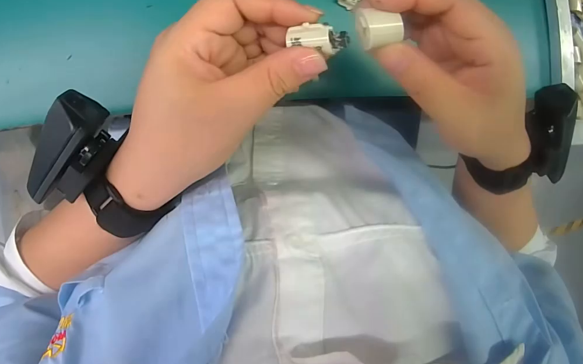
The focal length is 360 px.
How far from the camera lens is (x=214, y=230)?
178mm

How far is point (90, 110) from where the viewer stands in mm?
168

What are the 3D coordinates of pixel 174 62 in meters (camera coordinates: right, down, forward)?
(-0.050, -0.053, 0.145)

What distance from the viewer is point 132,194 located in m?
0.177

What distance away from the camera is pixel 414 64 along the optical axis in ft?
0.520

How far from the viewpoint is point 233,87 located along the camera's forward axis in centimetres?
15.6

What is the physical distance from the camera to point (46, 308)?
187 mm

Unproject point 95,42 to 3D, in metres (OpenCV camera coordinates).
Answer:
(-0.149, -0.111, 0.234)

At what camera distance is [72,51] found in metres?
0.233

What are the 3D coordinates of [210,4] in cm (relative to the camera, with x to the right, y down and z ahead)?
(-3.2, -7.8, 14.1)

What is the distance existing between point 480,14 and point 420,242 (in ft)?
0.397

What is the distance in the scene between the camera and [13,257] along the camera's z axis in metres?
0.221

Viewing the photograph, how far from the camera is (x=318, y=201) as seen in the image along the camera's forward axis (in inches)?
8.27
